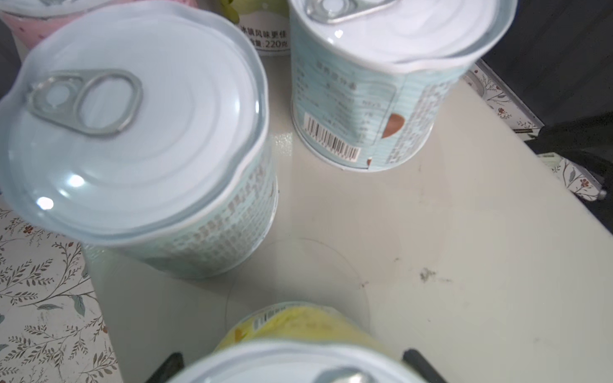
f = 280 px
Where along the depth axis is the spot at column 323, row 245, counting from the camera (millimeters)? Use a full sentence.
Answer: In camera coordinates, the spot at column 323, row 245 has a depth of 128 millimeters.
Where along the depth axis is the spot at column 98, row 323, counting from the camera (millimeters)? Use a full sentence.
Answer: In camera coordinates, the spot at column 98, row 323 has a depth of 419 millimeters.
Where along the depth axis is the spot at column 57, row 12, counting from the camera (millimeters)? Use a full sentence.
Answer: In camera coordinates, the spot at column 57, row 12 has a depth of 92 millimeters.
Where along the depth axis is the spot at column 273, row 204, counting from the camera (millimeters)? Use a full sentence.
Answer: In camera coordinates, the spot at column 273, row 204 has a depth of 127 millimeters.
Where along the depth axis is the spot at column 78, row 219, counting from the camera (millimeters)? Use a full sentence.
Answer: In camera coordinates, the spot at column 78, row 219 has a depth of 67 millimeters.
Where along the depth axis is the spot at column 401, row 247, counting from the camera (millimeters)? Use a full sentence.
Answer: In camera coordinates, the spot at column 401, row 247 has a depth of 129 millimeters.
